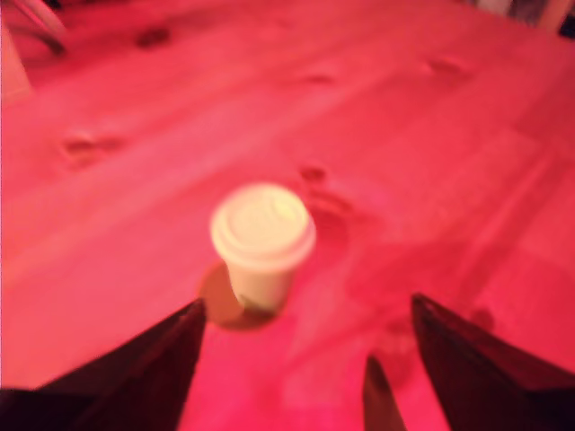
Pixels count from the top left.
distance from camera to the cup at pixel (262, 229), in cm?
The depth is 13.5 cm.
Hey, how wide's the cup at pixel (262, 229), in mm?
I'd put it at 34 mm.
